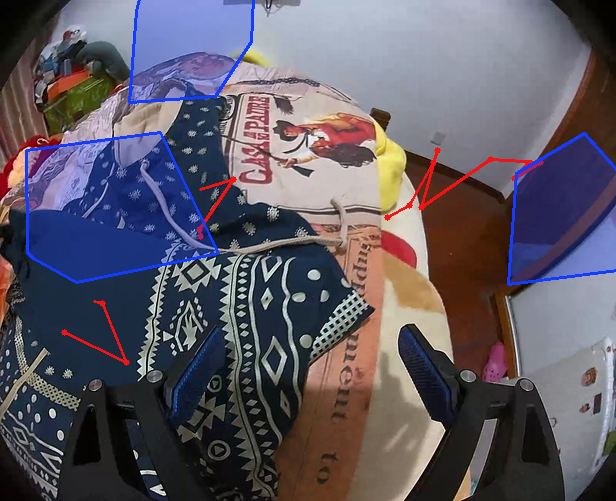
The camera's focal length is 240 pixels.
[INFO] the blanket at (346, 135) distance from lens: 32.9 centimeters
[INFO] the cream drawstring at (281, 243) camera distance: 16.5 centimeters
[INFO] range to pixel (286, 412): 10.4 centimeters
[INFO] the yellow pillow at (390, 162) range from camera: 33.8 centimeters
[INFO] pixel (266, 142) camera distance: 29.1 centimeters
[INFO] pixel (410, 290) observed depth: 19.1 centimeters
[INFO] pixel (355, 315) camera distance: 14.7 centimeters
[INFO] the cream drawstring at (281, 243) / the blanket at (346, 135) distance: 25.7 centimeters
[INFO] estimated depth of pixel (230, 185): 20.3 centimeters
